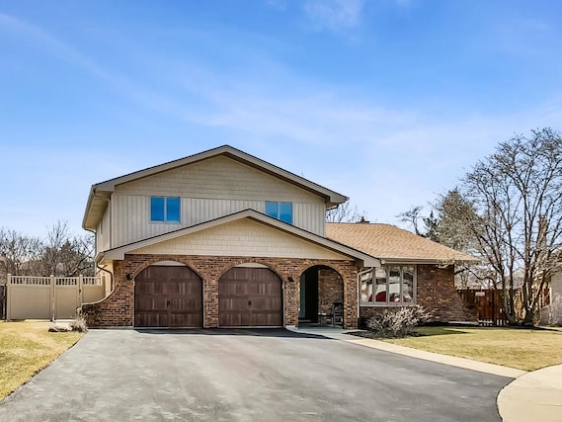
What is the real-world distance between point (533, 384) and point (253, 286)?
13353 mm

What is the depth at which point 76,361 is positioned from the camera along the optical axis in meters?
14.3

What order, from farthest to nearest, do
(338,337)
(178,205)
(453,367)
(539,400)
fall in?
(178,205) → (338,337) → (453,367) → (539,400)

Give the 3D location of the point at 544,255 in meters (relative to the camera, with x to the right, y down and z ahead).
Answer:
(11.33, 1.91, 28.58)

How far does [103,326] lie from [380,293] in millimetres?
12171

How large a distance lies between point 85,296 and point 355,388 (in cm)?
1869

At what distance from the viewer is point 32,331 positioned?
65.8 ft

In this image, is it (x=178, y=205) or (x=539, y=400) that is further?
(x=178, y=205)

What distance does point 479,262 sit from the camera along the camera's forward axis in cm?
2906

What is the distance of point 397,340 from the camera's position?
844 inches

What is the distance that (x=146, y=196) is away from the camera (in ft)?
84.6

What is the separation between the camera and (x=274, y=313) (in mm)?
25296

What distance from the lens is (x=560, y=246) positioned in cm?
2841

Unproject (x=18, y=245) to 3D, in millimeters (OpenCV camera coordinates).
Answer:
(-19402, 2554, 48870)

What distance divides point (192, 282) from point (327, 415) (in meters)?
15.2

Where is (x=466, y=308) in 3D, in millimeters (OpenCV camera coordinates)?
(8324, 4385, 29807)

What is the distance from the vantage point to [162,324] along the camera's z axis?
2400cm

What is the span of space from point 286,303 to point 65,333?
8.48 meters

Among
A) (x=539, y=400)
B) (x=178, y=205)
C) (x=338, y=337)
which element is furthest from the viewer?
(x=178, y=205)

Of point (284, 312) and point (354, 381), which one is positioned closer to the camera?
point (354, 381)

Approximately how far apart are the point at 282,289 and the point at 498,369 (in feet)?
36.6

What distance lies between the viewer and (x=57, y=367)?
13.4 m

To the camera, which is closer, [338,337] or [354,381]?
[354,381]
